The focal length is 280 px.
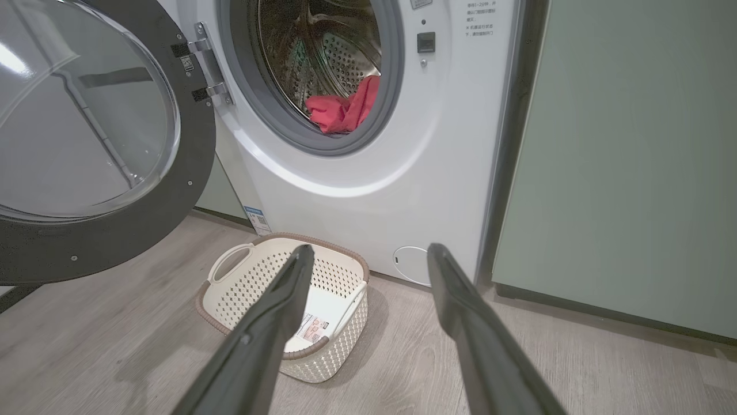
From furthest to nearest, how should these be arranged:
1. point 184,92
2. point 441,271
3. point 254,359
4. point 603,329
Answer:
point 603,329 > point 184,92 > point 441,271 > point 254,359

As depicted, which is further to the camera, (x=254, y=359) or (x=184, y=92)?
(x=184, y=92)

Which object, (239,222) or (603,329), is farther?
(239,222)

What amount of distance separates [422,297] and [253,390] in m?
0.64

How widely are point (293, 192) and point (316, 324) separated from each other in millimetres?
306

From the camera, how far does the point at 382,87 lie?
0.43 m

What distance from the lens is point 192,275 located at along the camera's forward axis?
0.83 meters

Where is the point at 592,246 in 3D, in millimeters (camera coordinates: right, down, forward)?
(348, 24, 435)

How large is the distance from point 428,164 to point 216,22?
0.45 meters

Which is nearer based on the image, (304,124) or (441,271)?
(441,271)

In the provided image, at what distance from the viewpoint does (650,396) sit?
457 mm

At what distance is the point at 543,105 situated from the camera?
1.143 feet

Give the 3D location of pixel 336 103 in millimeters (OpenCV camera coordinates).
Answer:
(-70, -266, 583)

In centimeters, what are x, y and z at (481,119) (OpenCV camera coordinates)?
(14.8, -15.1, 37.7)

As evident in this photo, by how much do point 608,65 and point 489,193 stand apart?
0.20 metres

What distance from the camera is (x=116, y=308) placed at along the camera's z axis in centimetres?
76.7

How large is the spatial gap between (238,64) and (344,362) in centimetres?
61.1

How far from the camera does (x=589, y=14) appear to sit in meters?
0.28

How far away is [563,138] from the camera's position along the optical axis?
1.183 feet

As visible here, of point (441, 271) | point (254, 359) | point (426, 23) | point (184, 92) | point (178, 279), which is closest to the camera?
point (254, 359)

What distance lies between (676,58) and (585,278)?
13.15 inches

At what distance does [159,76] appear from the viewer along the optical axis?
45.5 centimetres

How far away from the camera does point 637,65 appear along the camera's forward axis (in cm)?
28.8
